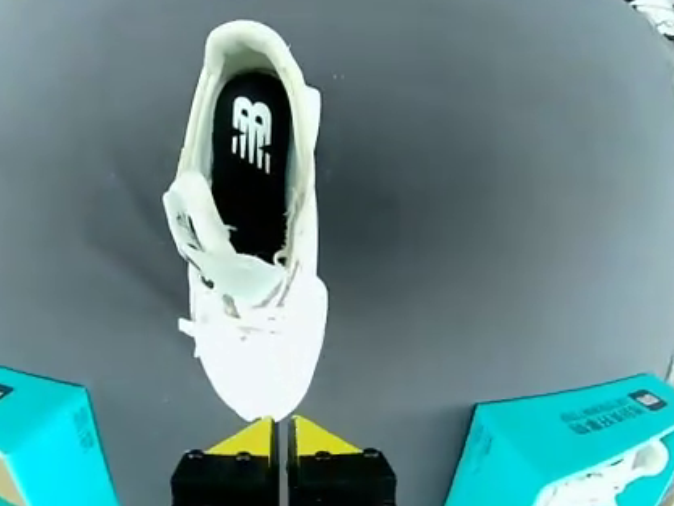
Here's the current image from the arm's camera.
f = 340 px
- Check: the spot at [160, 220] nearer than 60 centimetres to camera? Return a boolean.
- true
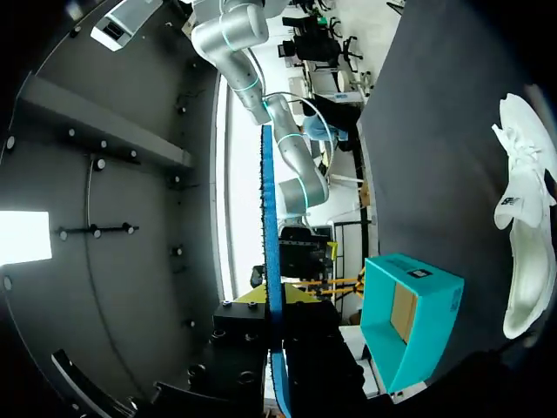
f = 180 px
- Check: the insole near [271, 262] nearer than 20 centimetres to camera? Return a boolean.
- true
